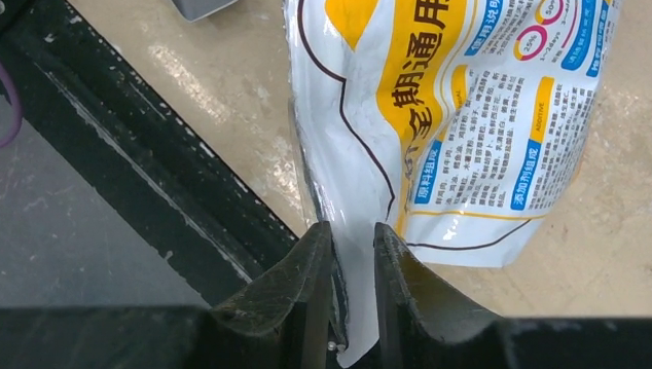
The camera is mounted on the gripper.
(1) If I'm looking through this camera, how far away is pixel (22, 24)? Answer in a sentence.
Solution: I'd say 17 inches.
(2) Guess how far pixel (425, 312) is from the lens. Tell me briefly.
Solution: 3 inches, roughly.
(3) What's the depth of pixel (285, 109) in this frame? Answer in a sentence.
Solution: That's 16 inches.
